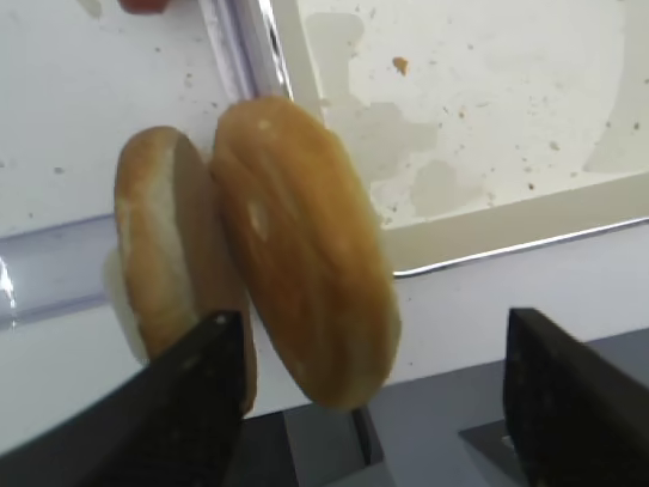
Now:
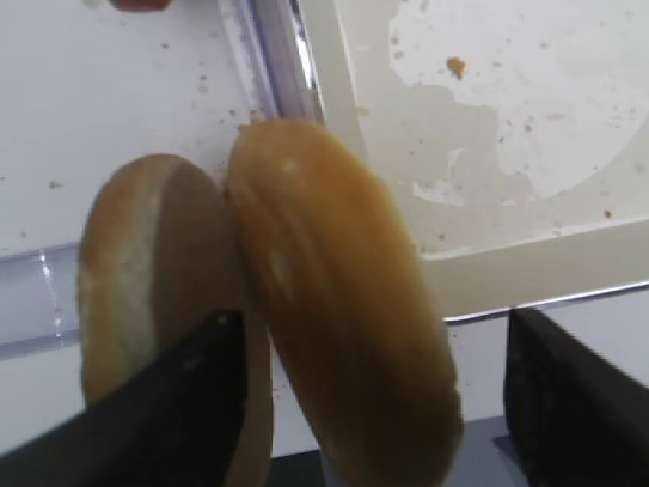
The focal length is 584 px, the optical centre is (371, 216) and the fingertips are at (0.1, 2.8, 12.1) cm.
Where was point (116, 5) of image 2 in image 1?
[123, 7]
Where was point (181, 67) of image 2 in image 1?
[170, 67]
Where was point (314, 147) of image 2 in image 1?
[285, 110]
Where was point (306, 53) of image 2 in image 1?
[277, 48]
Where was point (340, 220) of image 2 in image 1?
[307, 157]
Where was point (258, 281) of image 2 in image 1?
[239, 236]
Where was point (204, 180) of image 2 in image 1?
[196, 155]
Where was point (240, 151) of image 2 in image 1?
[224, 122]
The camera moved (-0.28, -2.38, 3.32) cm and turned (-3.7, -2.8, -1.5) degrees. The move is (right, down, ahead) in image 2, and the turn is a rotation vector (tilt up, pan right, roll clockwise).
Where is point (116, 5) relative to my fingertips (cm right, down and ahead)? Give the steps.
Match in image 1: (123, 7)
Lens distortion: small
Corrected for the turn = (123, 7) rotated by (3.7, 2.8, 1.5) degrees = (156, -38)
Disparity in y = -38 - 5 = -43 px
Pixels from centre = -38 - 216 = -254 px
Depth = (focal length · move down - pixels from centre · move ahead) / disparity = (584 · (-2.38) - (-254) · 3.32) / (-43) = (-1389.92 - (-843.28)) / (-43) = -546.64 / (-43) = 12.7 cm
Right of the camera = (x - centre x) · depth / focal length = (116 - 371) · 12.7 / 584 = -5.5 cm
Down from the camera = (y - centre y) · depth / focal length = (5 - 216) · 12.7 / 584 = -4.6 cm
From the fingertips = (right, down, depth) - fingertips = (-5.5, -4.6, 12.7) - (0.1, 2.8, 12.1) = (-5.6, -7.4, 0.6) cm
Between the fingers? no
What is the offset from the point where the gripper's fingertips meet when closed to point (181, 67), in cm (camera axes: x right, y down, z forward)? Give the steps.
Match in image 1: (170, 67)
Lens distortion: small
Corrected for the turn = (170, 67) rotated by (3.7, 2.8, 1.5) degrees = (202, 24)
Disparity in y = 24 - 67 = -43 px
Pixels from centre = 24 - 216 = -192 px
Depth = (focal length · move down - pixels from centre · move ahead) / disparity = (584 · (-2.38) - (-192) · 3.32) / (-43) = (-1389.92 - (-637.44)) / (-43) = -752.48 / (-43) = 17.5 cm
Right of the camera = (x - centre x) · depth / focal length = (181 - 371) · 17.5 / 584 = -5.7 cm
Down from the camera = (y - centre y) · depth / focal length = (67 - 216) · 17.5 / 584 = -4.5 cm
From the fingertips = (right, down, depth) - fingertips = (-5.7, -4.5, 17.5) - (0.1, 2.8, 12.1) = (-5.8, -7.3, 5.4) cm
Between the fingers? no
